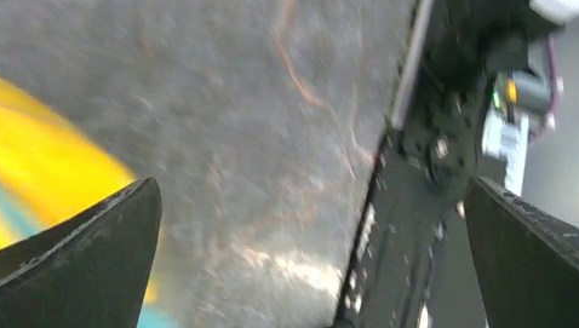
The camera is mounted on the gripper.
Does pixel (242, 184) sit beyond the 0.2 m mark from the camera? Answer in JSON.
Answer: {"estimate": true}
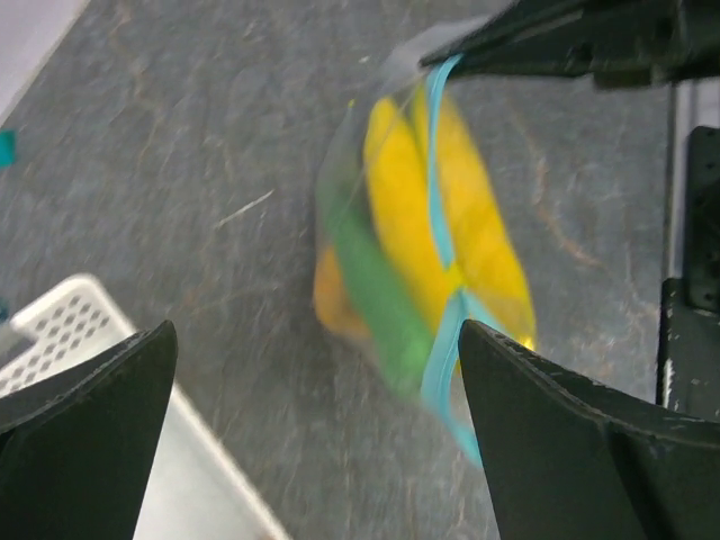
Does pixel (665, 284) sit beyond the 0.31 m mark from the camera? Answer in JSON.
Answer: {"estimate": true}
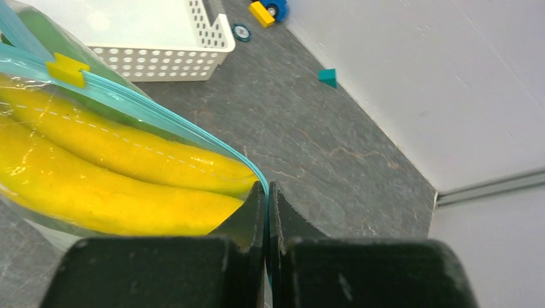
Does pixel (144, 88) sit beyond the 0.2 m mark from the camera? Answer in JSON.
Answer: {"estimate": true}
